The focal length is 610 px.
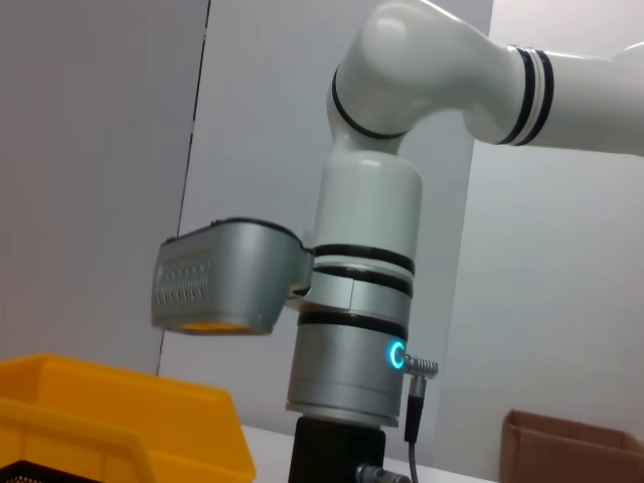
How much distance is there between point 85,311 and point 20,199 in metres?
0.169

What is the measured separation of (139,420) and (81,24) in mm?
415

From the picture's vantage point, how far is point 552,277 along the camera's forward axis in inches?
96.96

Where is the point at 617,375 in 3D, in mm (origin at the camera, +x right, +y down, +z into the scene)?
(1192, 520, 2444)

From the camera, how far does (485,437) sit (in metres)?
2.545

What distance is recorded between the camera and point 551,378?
2.493m

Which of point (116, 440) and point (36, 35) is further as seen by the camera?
point (36, 35)

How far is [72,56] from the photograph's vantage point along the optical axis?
0.647 metres

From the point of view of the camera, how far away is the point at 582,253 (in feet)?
7.992

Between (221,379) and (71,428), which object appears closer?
(71,428)

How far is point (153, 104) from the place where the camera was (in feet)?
2.669

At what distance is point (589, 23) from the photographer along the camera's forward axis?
237.4 centimetres

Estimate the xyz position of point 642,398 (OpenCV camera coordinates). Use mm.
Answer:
(1281, 606, 2422)

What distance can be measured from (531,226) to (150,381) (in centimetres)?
219.4

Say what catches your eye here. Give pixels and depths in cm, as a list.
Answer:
- cardboard box (574, 447): 234.9 cm

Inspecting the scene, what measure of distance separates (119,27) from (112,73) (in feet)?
0.183

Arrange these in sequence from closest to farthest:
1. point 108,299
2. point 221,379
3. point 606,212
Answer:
point 108,299 < point 221,379 < point 606,212

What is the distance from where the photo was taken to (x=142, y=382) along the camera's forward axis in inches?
21.07
